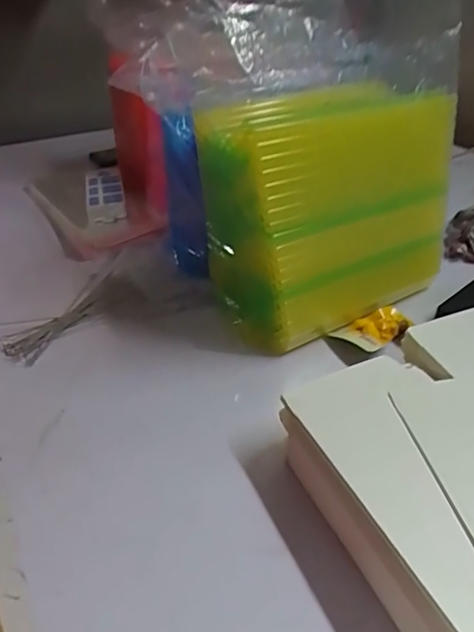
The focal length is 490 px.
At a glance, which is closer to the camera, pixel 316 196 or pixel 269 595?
pixel 269 595

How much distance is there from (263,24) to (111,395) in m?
0.407

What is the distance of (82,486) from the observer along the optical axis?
455mm

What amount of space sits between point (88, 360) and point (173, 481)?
7.96 inches

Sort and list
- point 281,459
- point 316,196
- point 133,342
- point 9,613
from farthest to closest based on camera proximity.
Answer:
point 133,342 → point 316,196 → point 281,459 → point 9,613

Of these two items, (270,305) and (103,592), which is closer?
(103,592)

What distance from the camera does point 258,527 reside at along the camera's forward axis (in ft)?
1.397

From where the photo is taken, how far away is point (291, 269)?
54.3 cm

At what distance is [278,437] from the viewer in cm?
49.6

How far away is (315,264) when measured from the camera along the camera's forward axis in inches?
22.26

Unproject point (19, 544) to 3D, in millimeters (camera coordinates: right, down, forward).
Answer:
(-180, 189, 407)

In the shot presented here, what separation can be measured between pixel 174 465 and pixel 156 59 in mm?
513

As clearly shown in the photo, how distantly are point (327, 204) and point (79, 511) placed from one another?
397mm

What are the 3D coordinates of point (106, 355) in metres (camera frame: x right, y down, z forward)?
(-0.160, 0.048, 0.603)

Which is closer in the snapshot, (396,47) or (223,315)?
(396,47)

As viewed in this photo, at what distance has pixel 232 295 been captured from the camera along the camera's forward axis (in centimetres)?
63.7

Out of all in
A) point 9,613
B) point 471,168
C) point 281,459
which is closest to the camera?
point 9,613

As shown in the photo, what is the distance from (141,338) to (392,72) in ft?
1.397

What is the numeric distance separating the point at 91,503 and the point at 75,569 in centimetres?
5.8

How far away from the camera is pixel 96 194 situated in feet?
2.956

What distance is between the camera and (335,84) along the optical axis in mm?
501

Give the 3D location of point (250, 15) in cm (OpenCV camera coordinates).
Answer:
(1.2, -27.6, 45.3)

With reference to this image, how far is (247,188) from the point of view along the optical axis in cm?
53.3
